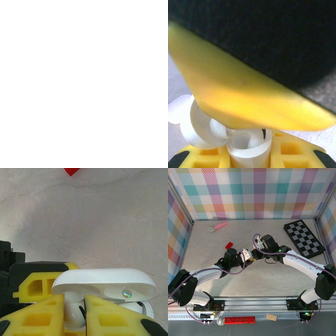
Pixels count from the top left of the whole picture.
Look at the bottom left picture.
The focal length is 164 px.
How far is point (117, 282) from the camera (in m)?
0.086
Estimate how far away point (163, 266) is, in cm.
22.6
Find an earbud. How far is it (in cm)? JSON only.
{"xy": [75, 315], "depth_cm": 9.8}
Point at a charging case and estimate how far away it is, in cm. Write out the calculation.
Pixel: (103, 283)
Endpoints: (58, 276), (154, 295)
Span in pixels = √((154 - 58)² + (295 - 276)²) = 98 px
True span ≈ 5.6 cm
Depth = focal length × true span / span in pixels = 164 × 5.6 / 98 = 9.4 cm
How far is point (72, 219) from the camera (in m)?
0.316
